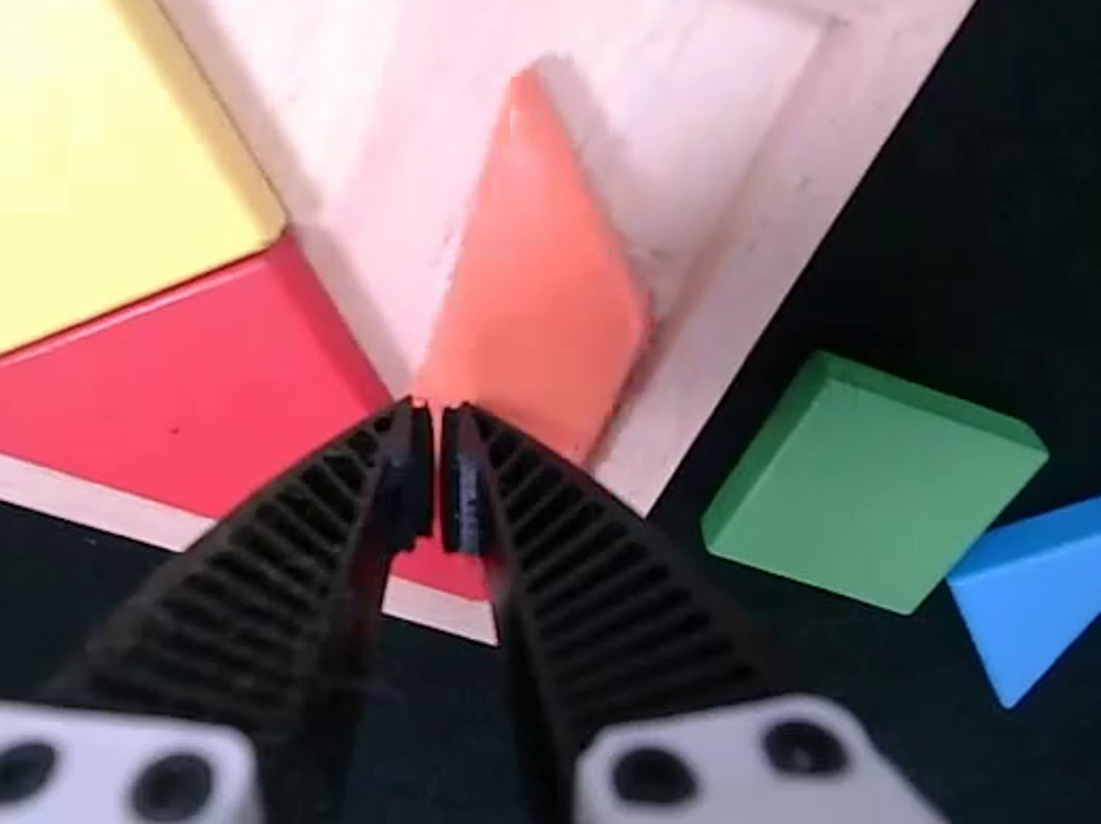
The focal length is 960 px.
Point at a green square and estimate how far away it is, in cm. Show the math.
Pixel: (872, 478)
Opposite edges: (751, 446), (985, 529)
Size in the image = sqrt((985 - 751)**2 + (529 - 446)**2) = 248 px
Physical size ~ 3.6 cm
Depth = focal length * physical size / size in the image = 960 * 3.6 / 248 = 13.9 cm
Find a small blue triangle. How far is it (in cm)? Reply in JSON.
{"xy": [1036, 578], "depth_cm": 14.8}
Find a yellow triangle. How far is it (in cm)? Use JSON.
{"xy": [64, 170], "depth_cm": 12.7}
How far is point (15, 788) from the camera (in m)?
0.073
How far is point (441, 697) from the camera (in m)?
0.184
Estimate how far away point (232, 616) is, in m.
0.090
